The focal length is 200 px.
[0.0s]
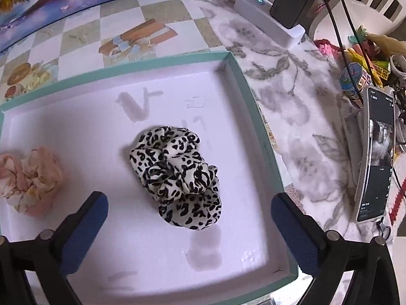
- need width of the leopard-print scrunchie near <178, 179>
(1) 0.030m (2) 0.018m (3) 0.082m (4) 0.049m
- 4
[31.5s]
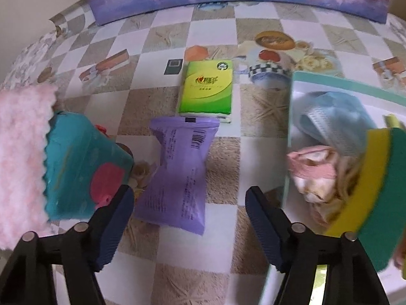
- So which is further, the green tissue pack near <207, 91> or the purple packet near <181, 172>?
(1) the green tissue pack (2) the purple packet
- 1
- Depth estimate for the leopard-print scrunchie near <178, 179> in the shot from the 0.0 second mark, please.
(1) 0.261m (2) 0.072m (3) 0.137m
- 3
